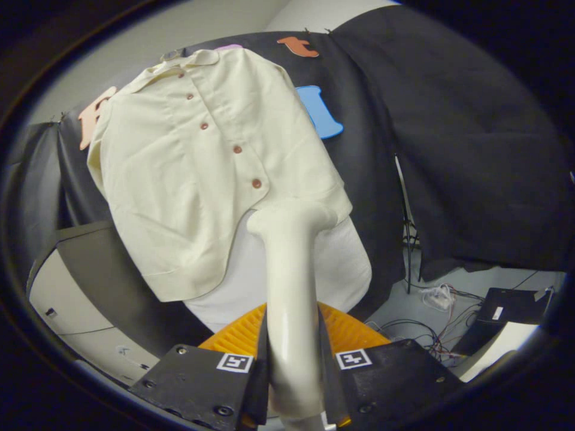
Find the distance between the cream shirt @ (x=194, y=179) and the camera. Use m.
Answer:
0.286 m.
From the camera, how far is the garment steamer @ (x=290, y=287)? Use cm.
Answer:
11.8 cm.
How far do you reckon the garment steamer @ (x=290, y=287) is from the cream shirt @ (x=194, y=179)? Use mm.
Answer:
255 mm.
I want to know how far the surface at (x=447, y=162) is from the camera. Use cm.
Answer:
63.8 cm.
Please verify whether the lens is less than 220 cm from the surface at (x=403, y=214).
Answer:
Yes.
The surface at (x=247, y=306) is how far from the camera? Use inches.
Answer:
11.5 in.
